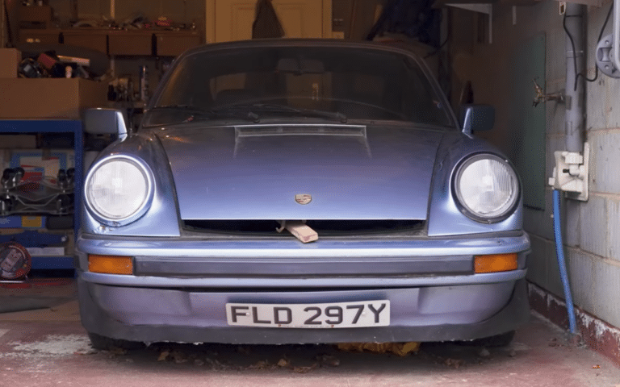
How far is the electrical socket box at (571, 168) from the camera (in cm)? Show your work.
Opposite edges: (585, 142), (585, 201)
True span ≈ 24.7 cm
Span in the image = 201 − 142 = 59 px
Focal length ≈ 910 px
Depth = focal length × true span ÷ span in the image = 910 × 24.7 ÷ 59 = 381.0 cm
